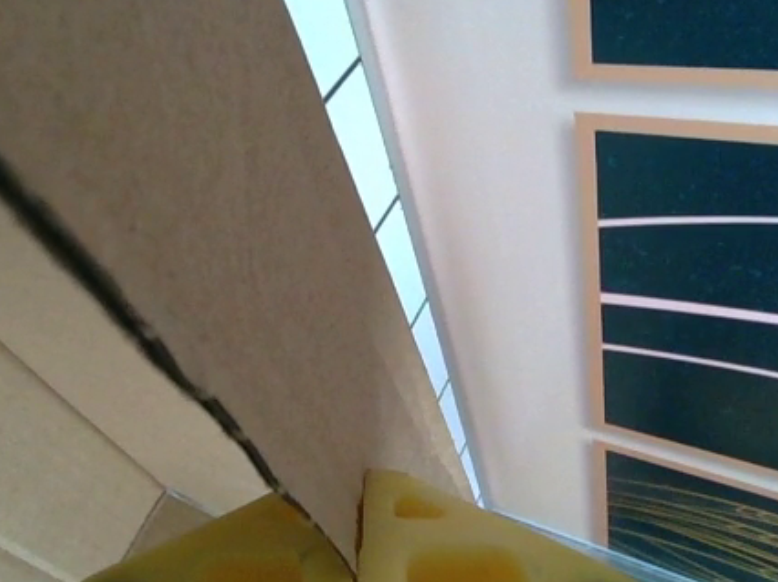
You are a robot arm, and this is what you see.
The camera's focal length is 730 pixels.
- what's the side-to-side gap from the fingers to the cardboard located at column 88, row 28
(in cm) Number only. Positive means right.
= -1.9
- wrist camera vertical offset from the tool axis to the cardboard located at column 88, row 28
(in cm) Number only. Positive means down.
= -6.3
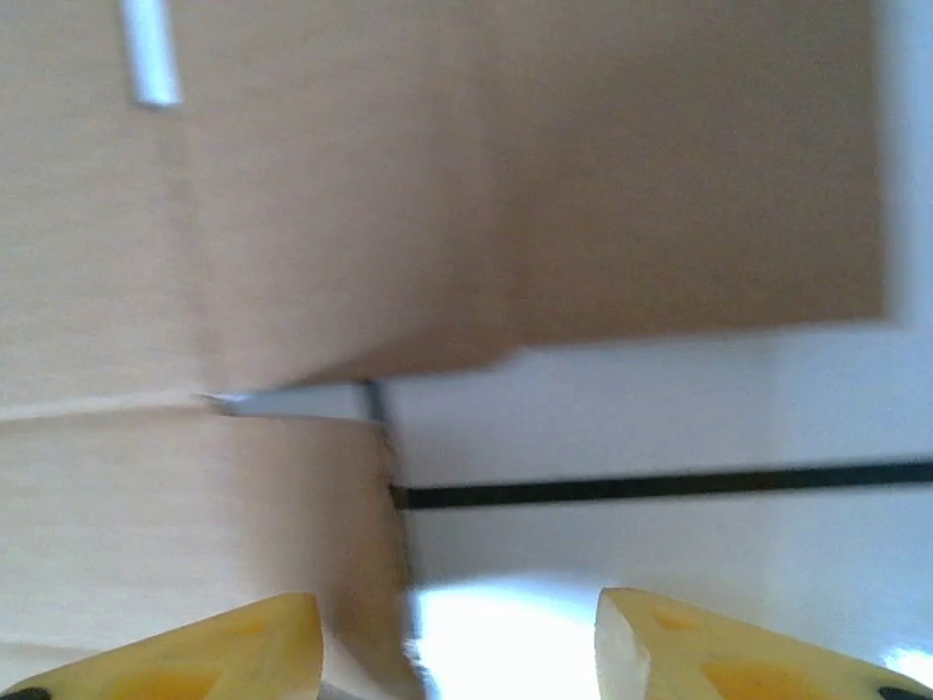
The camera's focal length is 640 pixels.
- what's the side-to-side gap from the fingers to the brown corrugated paper box located at column 386, row 185
(in cm) Number only. Positive means right.
= -1.1
- wrist camera vertical offset from the tool axis to the brown corrugated paper box located at column 386, row 185
(in cm) Number only. Use signs: + is down.
= -5.7
